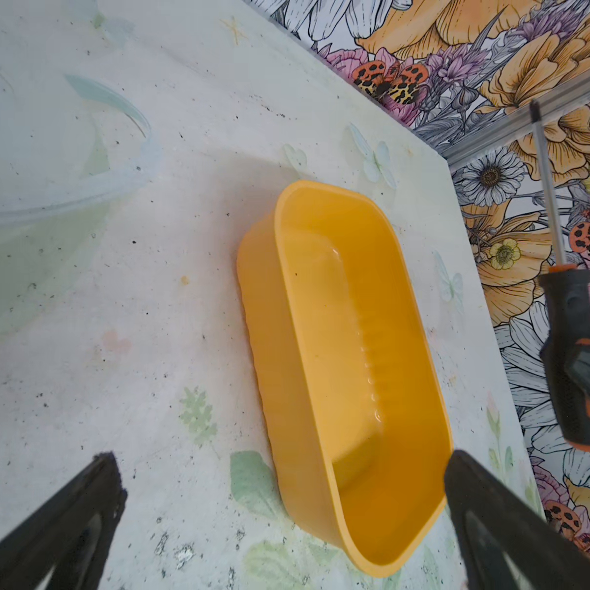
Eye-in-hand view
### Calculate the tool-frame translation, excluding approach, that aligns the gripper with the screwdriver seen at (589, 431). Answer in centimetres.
You'd move 17cm right and 6cm down.

